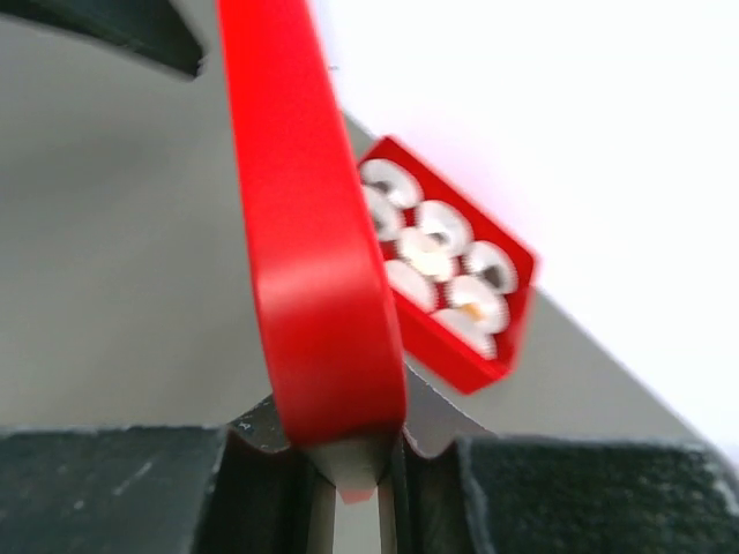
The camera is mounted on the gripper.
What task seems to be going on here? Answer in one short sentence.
The gripper seems to be holding or picking up a long red object near a box of white paper cups.

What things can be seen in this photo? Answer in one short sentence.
A long red object, dark gripper fingers, and a red box of round white cups on a grey surface are in view.

Give me the depth of the box seen at (x=462, y=352).
about 17.1 inches

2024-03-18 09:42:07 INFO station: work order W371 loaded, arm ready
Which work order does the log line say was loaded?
Work order W371

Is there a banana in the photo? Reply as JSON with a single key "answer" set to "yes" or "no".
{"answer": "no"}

Tell me the distance between the camera and the point seen at (x=476, y=309).
about 20.2 inches

